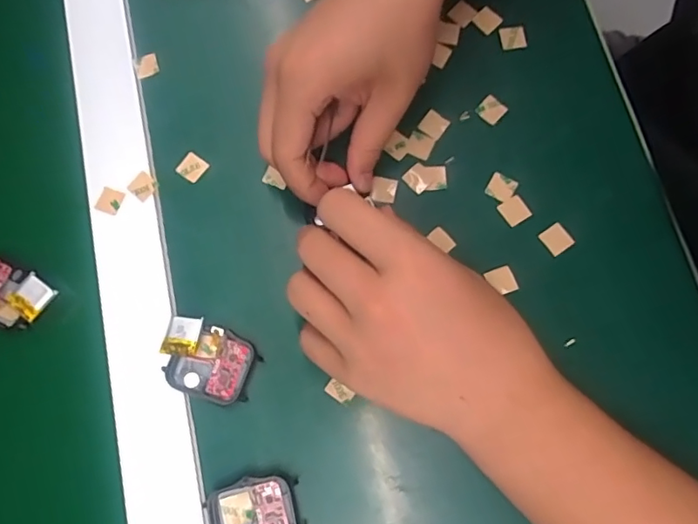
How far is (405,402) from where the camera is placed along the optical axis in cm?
24.4

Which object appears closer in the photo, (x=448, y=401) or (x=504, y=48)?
(x=448, y=401)

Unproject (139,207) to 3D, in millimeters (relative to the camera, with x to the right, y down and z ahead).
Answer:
(-126, -33, 319)

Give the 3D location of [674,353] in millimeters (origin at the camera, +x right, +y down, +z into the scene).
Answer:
(178, 50, 289)

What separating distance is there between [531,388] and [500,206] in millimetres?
123

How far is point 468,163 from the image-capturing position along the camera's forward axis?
1.065 feet

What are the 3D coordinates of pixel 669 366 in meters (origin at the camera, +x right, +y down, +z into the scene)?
(0.173, 0.056, 0.286)

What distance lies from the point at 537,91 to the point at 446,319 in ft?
0.608

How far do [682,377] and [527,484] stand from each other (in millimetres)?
113

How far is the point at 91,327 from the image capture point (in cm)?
116.4

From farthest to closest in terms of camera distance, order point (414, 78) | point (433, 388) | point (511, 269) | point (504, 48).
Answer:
point (504, 48), point (511, 269), point (414, 78), point (433, 388)

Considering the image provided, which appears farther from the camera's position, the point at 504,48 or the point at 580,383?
the point at 504,48

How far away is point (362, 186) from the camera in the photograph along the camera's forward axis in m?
0.305

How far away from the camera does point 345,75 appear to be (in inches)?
10.11

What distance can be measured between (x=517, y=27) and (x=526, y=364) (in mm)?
229

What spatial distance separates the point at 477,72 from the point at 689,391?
0.221m

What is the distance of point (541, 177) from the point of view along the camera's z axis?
321 millimetres

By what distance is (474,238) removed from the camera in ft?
1.028

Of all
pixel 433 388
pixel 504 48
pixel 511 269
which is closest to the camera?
pixel 433 388

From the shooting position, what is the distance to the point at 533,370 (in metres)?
0.238

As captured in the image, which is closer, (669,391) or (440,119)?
(669,391)

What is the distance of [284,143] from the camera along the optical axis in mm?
269
